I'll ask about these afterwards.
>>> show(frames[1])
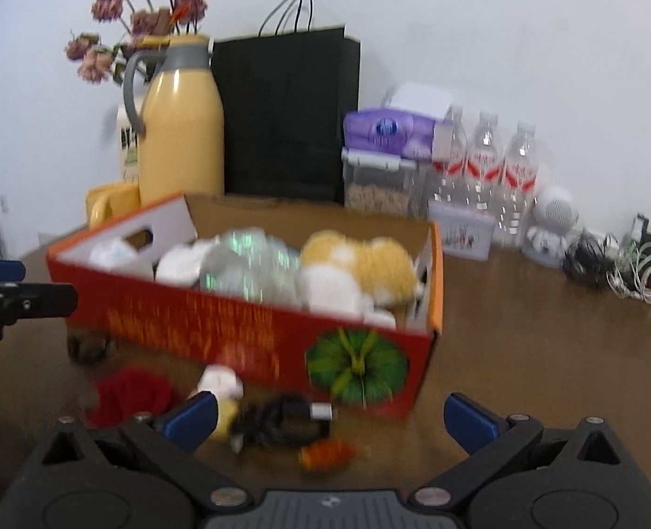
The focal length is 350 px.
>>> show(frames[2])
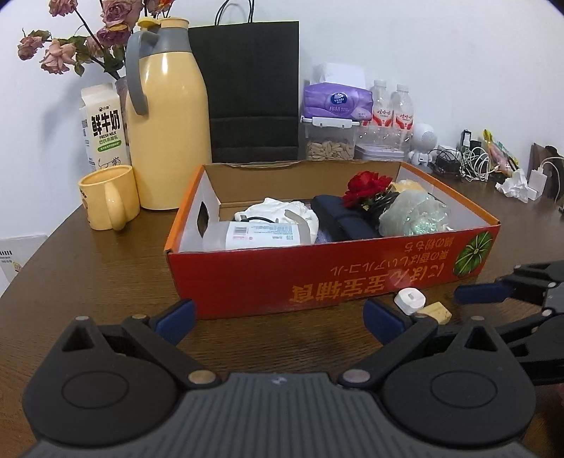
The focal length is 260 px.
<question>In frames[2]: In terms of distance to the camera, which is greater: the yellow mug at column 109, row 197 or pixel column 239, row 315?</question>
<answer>the yellow mug at column 109, row 197</answer>
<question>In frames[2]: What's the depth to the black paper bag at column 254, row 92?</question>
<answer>17.8 in</answer>
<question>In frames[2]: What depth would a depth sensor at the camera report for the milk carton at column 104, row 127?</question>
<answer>14.9 in</answer>
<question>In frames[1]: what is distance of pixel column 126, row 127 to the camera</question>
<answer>21.0 in</answer>
